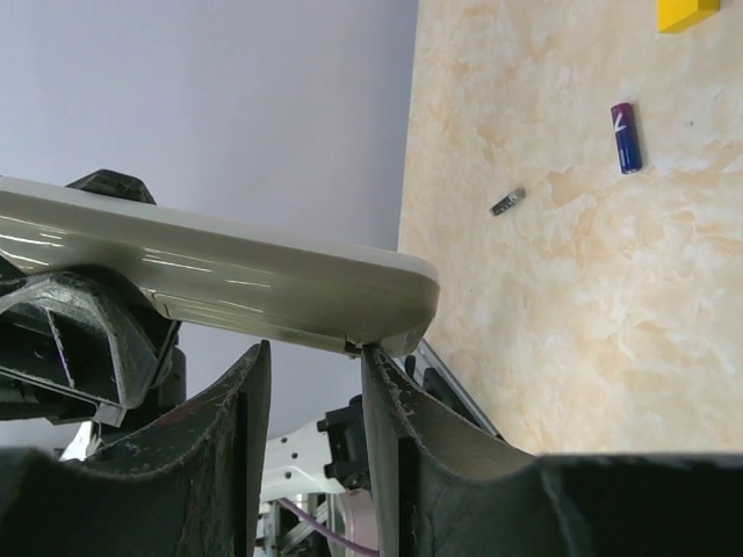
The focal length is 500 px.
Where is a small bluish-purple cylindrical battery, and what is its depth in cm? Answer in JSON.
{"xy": [621, 113], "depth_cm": 30.7}
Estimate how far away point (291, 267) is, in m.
0.127
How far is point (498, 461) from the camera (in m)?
0.067
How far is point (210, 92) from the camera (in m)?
0.646
